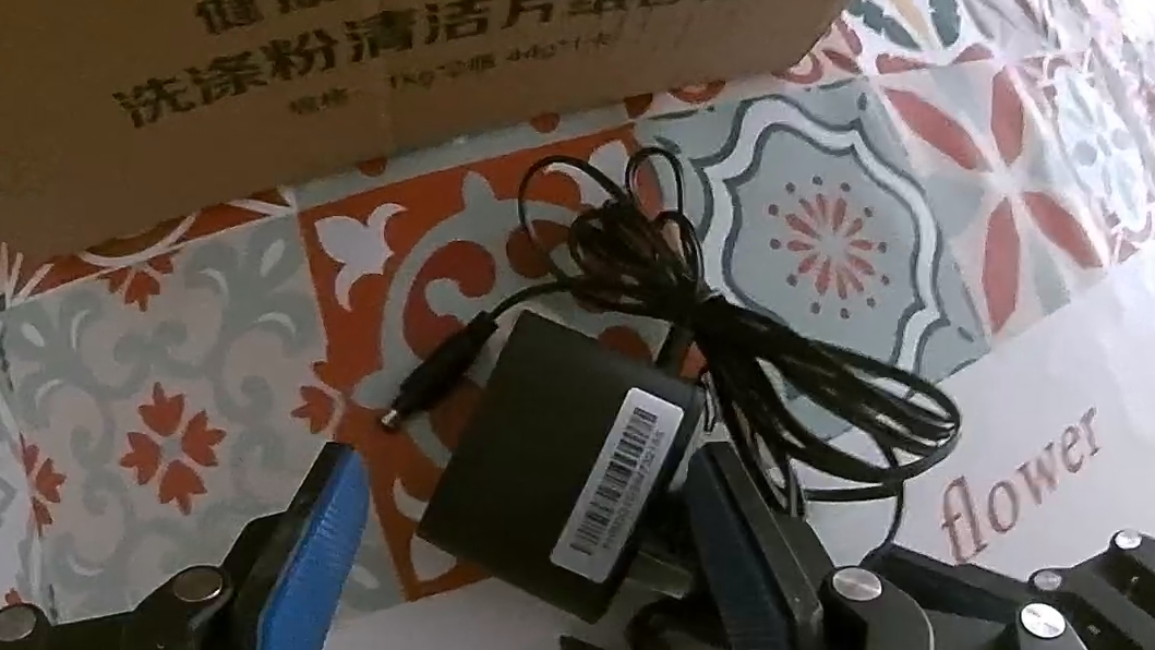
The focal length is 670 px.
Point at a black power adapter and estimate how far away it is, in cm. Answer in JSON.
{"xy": [580, 432], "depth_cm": 12.5}
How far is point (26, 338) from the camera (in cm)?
14.5
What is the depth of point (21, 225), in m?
0.12
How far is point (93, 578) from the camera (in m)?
0.13
